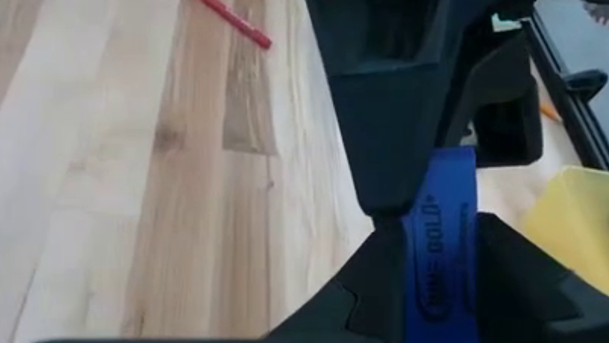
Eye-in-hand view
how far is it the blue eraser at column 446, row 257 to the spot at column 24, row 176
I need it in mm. 276
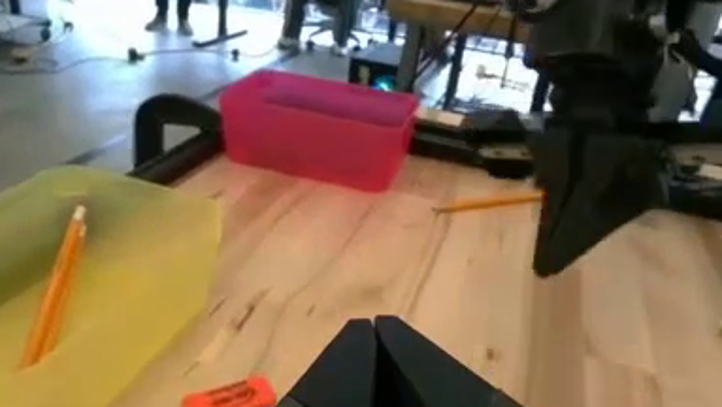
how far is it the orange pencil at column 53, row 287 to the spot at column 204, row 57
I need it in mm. 3990
